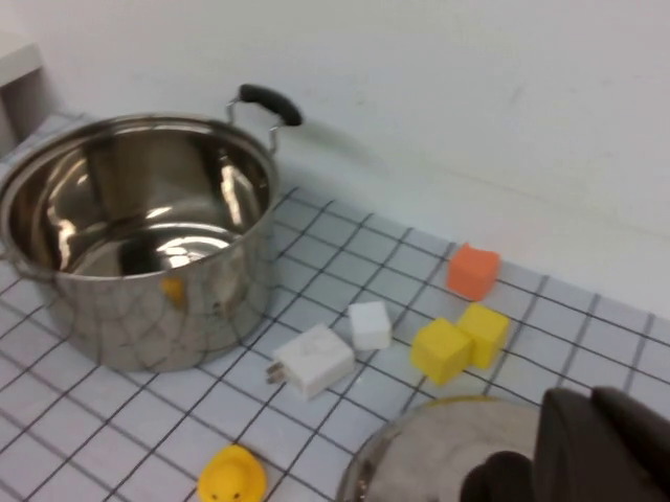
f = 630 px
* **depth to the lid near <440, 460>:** 43.0 cm
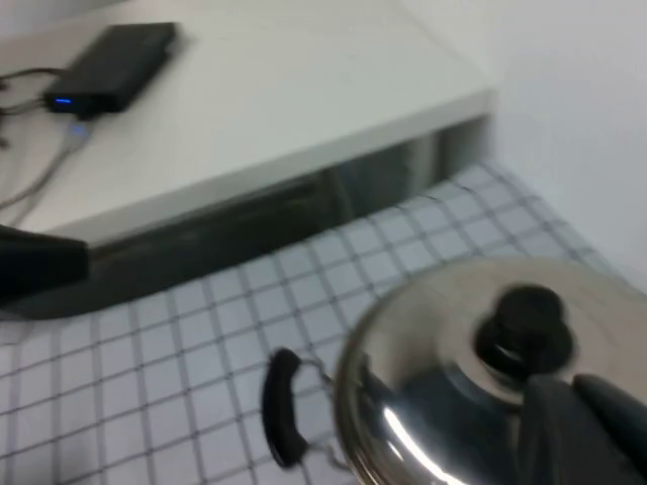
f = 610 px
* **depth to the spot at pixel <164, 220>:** 70.2 cm
